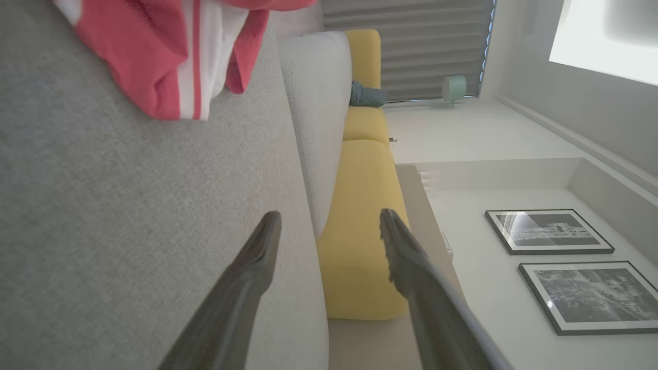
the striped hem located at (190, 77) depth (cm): 13.9
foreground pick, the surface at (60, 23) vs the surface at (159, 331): surface at (60, 23)
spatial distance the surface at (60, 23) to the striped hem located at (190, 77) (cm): 5.5
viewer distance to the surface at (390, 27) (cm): 317.6
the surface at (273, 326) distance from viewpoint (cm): 28.6
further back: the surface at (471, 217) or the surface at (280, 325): surface at (471, 217)
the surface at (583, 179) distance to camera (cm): 186.7
